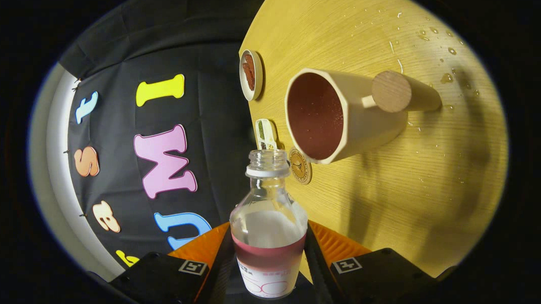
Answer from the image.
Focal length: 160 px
Operator: depth from camera for the point at pixel (398, 184)
Robot: I'd estimate 157 mm.
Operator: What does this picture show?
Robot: A gripper with orange fingers holds a clear, open bottle near a cream-coloured vessel with a wooden-ended handle on a wooden surface, with colourful letters on black fabric to the left.
Operator: Using depth, how far is the point at pixel (398, 184) from the bottle at pixel (268, 230)?
Robot: About 172 mm.
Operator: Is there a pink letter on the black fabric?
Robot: Yes, there is a pink letter on the black fabric.
